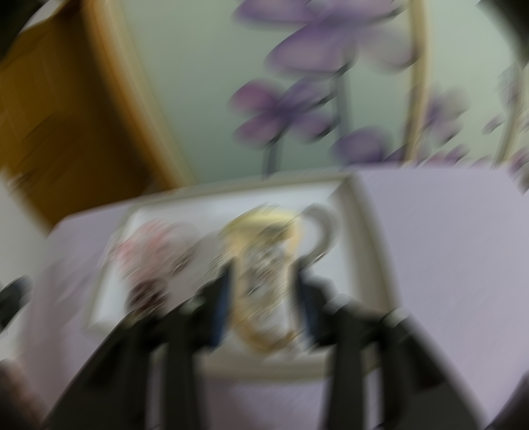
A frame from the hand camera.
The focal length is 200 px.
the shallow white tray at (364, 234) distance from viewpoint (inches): 7
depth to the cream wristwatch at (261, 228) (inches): 5
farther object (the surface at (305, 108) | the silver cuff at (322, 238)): surface at (305, 108)
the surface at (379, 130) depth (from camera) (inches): 21
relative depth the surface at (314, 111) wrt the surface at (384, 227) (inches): 12
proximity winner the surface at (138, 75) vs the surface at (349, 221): surface at (349, 221)
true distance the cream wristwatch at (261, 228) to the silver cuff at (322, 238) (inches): 4
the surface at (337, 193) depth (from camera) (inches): 9
